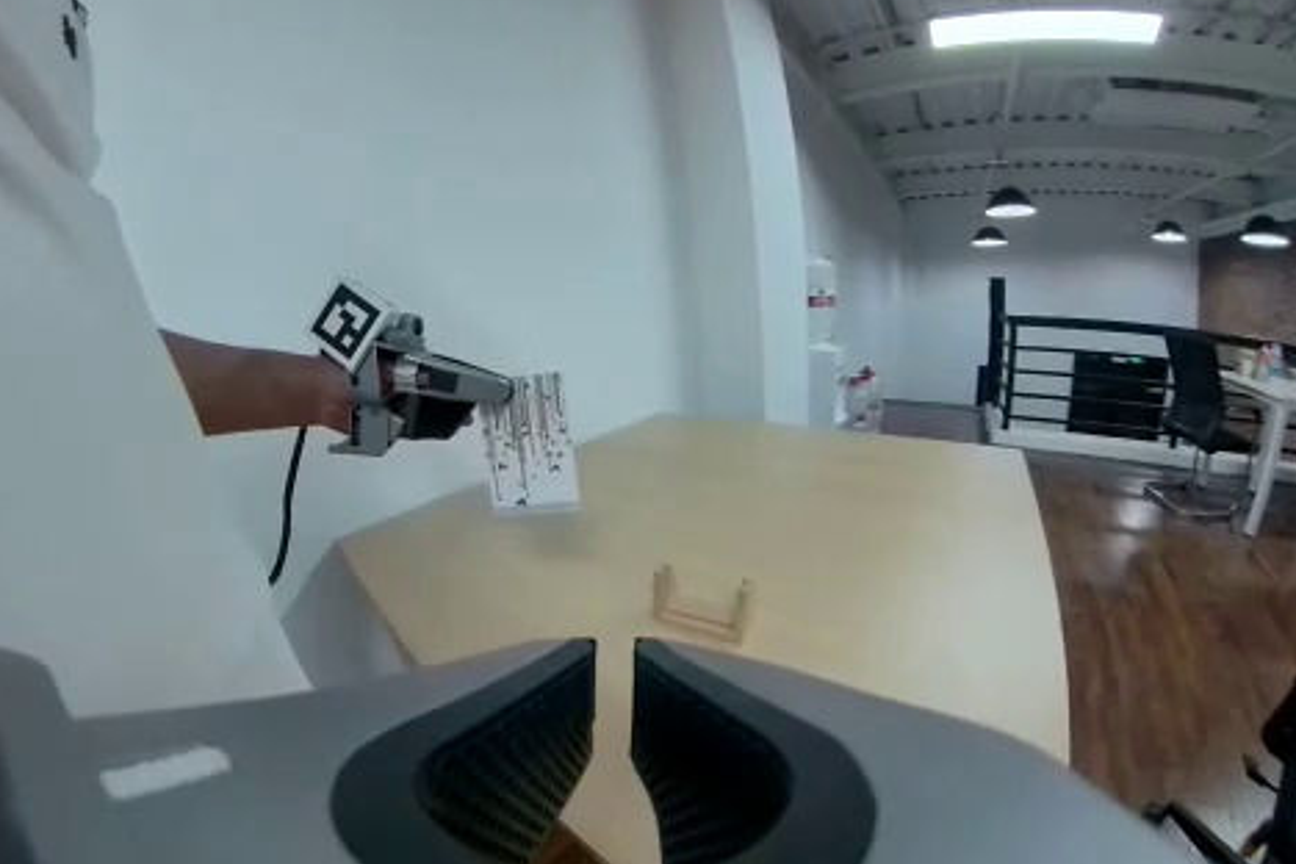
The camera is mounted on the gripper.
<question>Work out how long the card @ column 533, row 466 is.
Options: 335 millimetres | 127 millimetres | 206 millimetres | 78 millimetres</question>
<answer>127 millimetres</answer>
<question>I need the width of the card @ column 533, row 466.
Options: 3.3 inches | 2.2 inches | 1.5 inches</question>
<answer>3.3 inches</answer>
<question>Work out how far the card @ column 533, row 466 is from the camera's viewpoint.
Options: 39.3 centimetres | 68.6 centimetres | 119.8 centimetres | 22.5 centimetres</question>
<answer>39.3 centimetres</answer>
